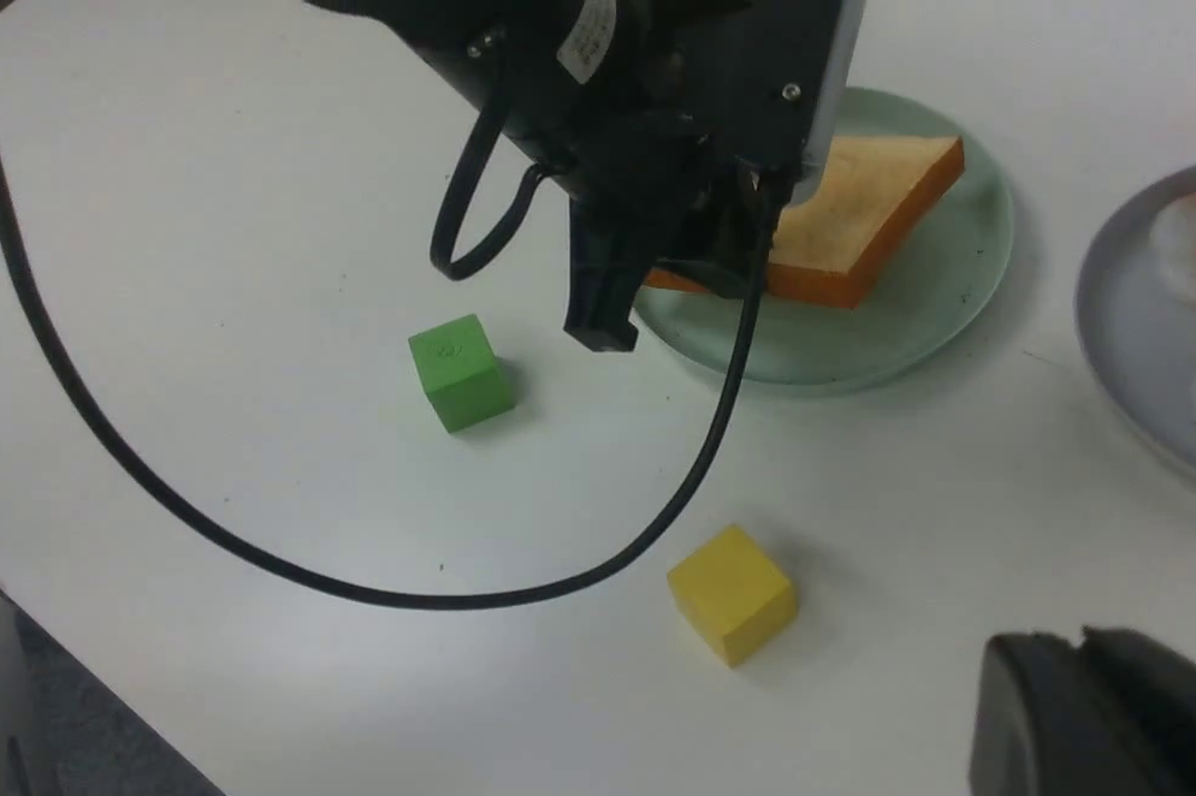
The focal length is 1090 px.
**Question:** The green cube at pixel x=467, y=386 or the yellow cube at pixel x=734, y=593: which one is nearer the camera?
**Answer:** The yellow cube.

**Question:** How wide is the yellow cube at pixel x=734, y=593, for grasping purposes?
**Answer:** 1.5 inches.

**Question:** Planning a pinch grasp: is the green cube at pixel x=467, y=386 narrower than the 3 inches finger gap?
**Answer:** Yes.

